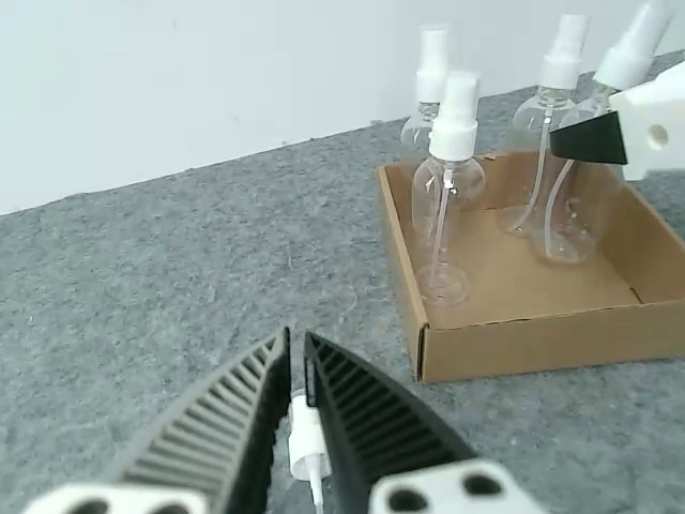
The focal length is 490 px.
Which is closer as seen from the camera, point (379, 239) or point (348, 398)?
point (348, 398)

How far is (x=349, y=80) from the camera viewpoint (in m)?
0.47

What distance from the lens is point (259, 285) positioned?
32.3 cm

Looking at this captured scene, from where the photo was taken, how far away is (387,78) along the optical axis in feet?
1.58

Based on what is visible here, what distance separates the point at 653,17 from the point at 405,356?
216 mm

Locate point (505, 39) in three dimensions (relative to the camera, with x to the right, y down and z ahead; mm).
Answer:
(174, -218, 494)

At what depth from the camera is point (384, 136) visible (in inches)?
18.27

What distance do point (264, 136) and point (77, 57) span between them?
17.0 cm

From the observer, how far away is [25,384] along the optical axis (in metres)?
0.28

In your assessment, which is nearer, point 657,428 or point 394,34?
point 657,428

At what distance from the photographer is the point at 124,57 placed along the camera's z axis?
415mm

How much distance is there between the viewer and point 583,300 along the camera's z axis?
1.008 ft

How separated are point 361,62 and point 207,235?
0.23 m

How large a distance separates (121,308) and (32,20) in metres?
0.25

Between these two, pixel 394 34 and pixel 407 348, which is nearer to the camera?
pixel 407 348

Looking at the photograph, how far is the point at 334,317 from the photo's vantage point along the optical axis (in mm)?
301

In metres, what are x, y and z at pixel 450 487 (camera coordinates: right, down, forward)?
(0.017, 0.034, 0.072)
